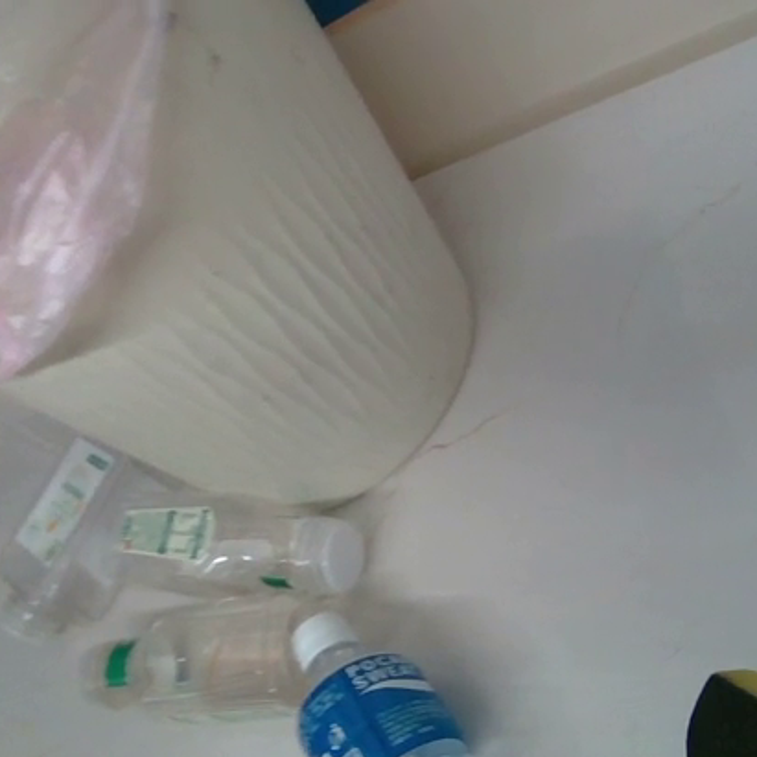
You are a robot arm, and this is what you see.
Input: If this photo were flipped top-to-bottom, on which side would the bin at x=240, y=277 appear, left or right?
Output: Left.
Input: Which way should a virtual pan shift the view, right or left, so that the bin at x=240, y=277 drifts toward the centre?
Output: Left.
